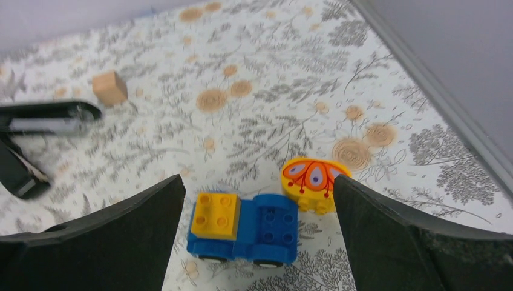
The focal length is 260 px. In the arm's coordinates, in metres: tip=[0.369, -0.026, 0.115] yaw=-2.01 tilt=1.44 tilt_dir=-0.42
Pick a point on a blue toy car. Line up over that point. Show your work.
Blue toy car: at (264, 244)
Spot straight below the gripper: (271, 225)
Gap right in the image ≈ -0.006 m
Gap up in the image ≈ -0.015 m
Image right, in the arm's axes = (cos(yaw), sin(yaw)) = (cos(-2.01), sin(-2.01)) = (-0.425, -0.905)
Image up, in the arm's axes = (-sin(yaw), cos(yaw)) = (0.905, -0.425)
Move = gap right · image right + gap up · image up = -0.006 · (-0.425, -0.905) + (-0.015) · (0.905, -0.425) = (-0.011, 0.012) m
Target = tip + move = (0.369, -0.026) + (-0.011, 0.012) = (0.358, -0.014) m
Length of the move = √((-0.011)² + 0.012²) = 0.016 m
Already lined up (within 0.02 m)? 0.016 < 0.02, so yes
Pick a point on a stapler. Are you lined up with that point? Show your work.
Stapler: at (52, 117)
Spot straight below the gripper: (271, 225)
Gap right in the image ≈ -0.268 m
Gap up in the image ≈ 0.137 m
Image right, in the arm's axes = (cos(yaw), sin(yaw)) = (cos(-2.01), sin(-2.01)) = (-0.425, -0.905)
Image up, in the arm's axes = (-sin(yaw), cos(yaw)) = (0.905, -0.425)
Move = gap right · image right + gap up · image up = -0.268 · (-0.425, -0.905) + 0.137 · (0.905, -0.425) = (0.238, 0.184) m
Target = tip + move = (0.369, -0.026) + (0.238, 0.184) = (0.607, 0.158) m
Length of the move = √(0.238² + 0.184²) = 0.301 m
Lined up (within 0.02 m)? 0.301 ≥ 0.02, so no
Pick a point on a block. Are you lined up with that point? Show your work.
Block: at (109, 86)
Spot straight below the gripper: (271, 225)
Gap right in the image ≈ -0.200 m
Gap up in the image ≈ 0.177 m
Image right, in the arm's axes = (cos(yaw), sin(yaw)) = (cos(-2.01), sin(-2.01)) = (-0.425, -0.905)
Image up, in the arm's axes = (-sin(yaw), cos(yaw)) = (0.905, -0.425)
Move = gap right · image right + gap up · image up = -0.200 · (-0.425, -0.905) + 0.177 · (0.905, -0.425) = (0.245, 0.106) m
Target = tip + move = (0.369, -0.026) + (0.245, 0.106) = (0.614, 0.080) m
Length of the move = √(0.245² + 0.106²) = 0.267 m
Lined up (within 0.02 m)? 0.267 ≥ 0.02, so no
